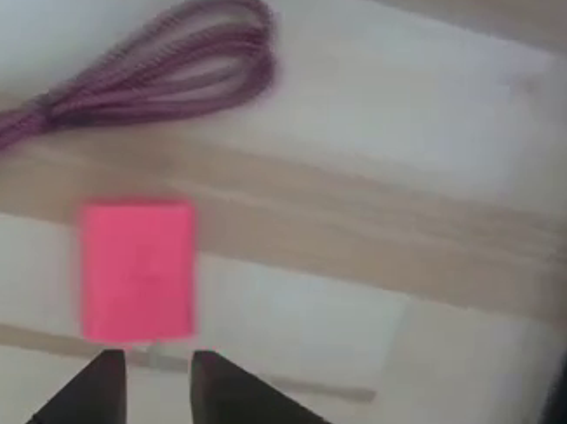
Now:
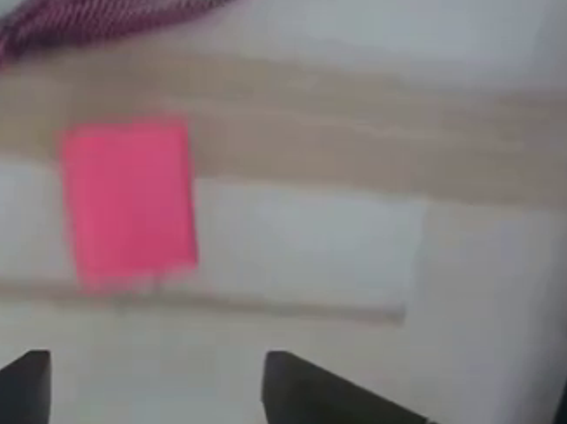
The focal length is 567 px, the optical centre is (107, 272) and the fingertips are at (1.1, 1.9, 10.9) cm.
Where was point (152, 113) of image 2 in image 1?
[161, 191]
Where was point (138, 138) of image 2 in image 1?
[150, 216]
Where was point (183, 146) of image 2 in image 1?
[190, 228]
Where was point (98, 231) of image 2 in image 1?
[107, 295]
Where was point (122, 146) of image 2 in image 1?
[136, 223]
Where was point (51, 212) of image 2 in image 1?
[62, 271]
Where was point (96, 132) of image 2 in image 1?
[114, 206]
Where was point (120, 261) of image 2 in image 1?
[124, 324]
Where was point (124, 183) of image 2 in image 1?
[134, 255]
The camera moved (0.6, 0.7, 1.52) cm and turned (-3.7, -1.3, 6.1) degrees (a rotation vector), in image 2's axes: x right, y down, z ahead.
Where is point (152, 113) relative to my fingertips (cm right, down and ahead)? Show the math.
Match in image 1: (161, 191)
Lens distortion: small
Without the rotation = (161, 191) rotated by (3.7, 1.3, -6.1) degrees = (164, 147)
Parallax in y = 147 - 113 = 34 px
Pixels from centre = 147 - 272 = -125 px
Depth = (focal length × move down - pixels from centre × move ahead) / parallax = (567 × 0.7 - (-125) × 1.52) / 34 = (396.9 - (-190)) / 34 = 586.9 / 34 = 17.3 cm
Right of the camera = (x - centre x) × depth / focal length = (152 - 107) × 17.3 / 567 = 1.4 cm
Down from the camera = (y - centre y) × depth / focal length = (113 - 272) × 17.3 / 567 = -4.9 cm
Offset = (right, down, depth) - fingertips = (1.4, -4.9, 17.3) - (1.1, 1.9, 10.9) = (0.3, -6.8, 6.4) cm
Between the fingers? no
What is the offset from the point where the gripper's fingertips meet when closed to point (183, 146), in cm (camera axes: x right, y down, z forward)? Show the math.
Match in image 1: (190, 228)
Lens distortion: small
Without the rotation = (190, 228) rotated by (3.7, 1.3, -6.1) degrees = (197, 181)
Parallax in y = 181 - 146 = 35 px
Pixels from centre = 181 - 272 = -91 px
Depth = (focal length × move down - pixels from centre × move ahead) / parallax = (567 × 0.7 - (-91) × 1.52) / 35 = (396.9 - (-138.32)) / 35 = 535.22 / 35 = 15.3 cm
Right of the camera = (x - centre x) × depth / focal length = (183 - 107) × 15.3 / 567 = 2.1 cm
Down from the camera = (y - centre y) × depth / focal length = (146 - 272) × 15.3 / 567 = -3.4 cm
Offset = (right, down, depth) - fingertips = (2.1, -3.4, 15.3) - (1.1, 1.9, 10.9) = (1.0, -5.3, 4.4) cm
Between the fingers? no
